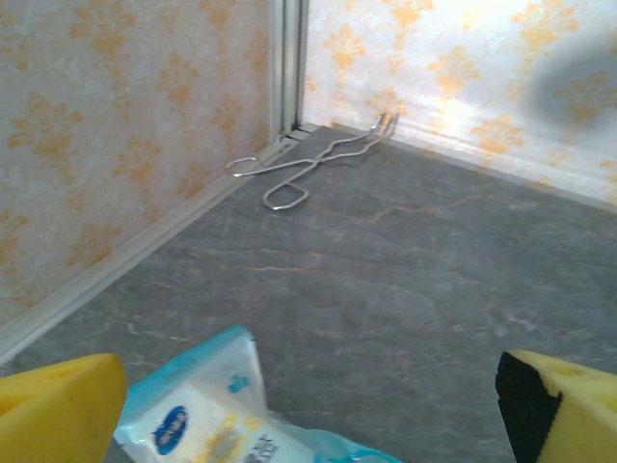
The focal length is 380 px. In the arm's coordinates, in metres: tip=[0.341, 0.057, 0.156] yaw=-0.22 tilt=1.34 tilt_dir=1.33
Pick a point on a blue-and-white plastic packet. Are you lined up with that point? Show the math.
Blue-and-white plastic packet: at (207, 415)
Where the gripper would land if lowered straight down: below the image
Error right in the image: about -0.045 m
Error up in the image: about 0.045 m
Image right, in the arm's axes = (cos(yaw), sin(yaw)) = (cos(-0.22), sin(-0.22)) = (0.976, -0.218)
Image up, in the arm's axes = (-sin(yaw), cos(yaw)) = (0.218, 0.976)
Move = error right * image right + error up * image up = -0.045 * (0.976, -0.218) + 0.045 * (0.218, 0.976) = (-0.034, 0.054) m
New position = tip + move = (0.341, 0.057) + (-0.034, 0.054) = (0.307, 0.111) m
Distance to move = sqrt((-0.034)^2 + 0.054^2) = 0.064 m
Lined up (within 0.02 m)? 0.064 >= 0.02, so no
